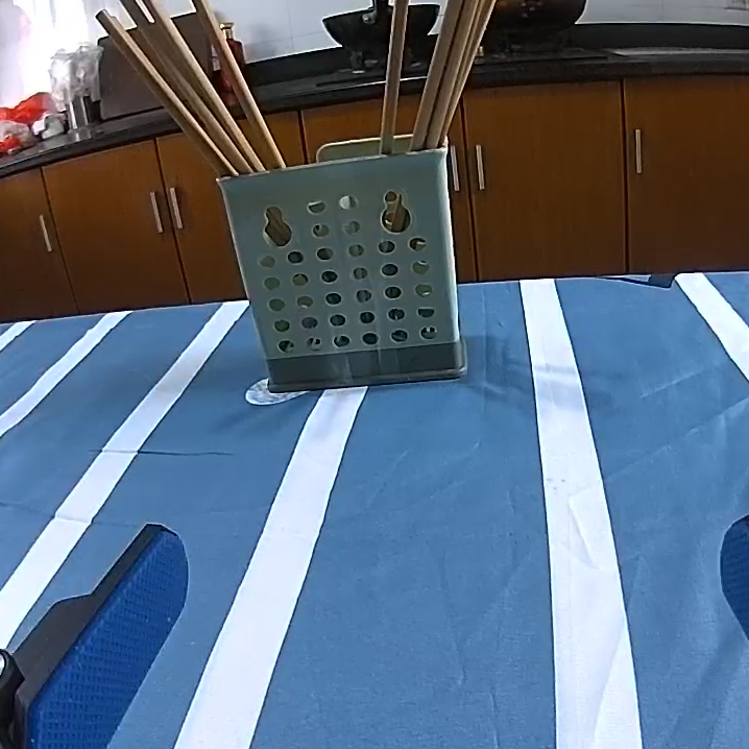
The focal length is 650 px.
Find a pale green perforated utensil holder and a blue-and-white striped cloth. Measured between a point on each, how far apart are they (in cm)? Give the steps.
Pale green perforated utensil holder: at (343, 240), depth ≈ 36.0 cm
Blue-and-white striped cloth: at (454, 740), depth ≈ 18.1 cm
Offset in the image plane ≈ 19.8 cm
Depth offset = 36.0 - 18.1 = 17.9 cm
Distance = √(offset in the image plane² + depth offset²) = √(19.8² + 17.9²) = 26.7 cm
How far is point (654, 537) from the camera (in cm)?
25.7
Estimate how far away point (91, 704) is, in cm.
6.9
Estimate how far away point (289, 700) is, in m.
0.198
